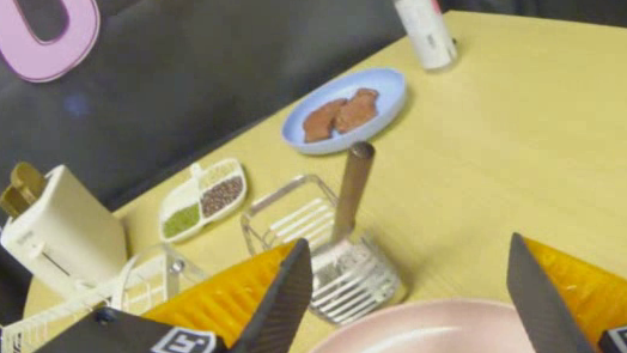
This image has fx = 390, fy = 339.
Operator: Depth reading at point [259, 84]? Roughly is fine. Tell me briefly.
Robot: About 90 cm.
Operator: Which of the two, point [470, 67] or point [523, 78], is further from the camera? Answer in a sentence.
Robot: Point [470, 67] is farther.
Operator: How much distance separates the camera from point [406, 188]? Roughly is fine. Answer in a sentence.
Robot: The camera is 41 cm from point [406, 188].
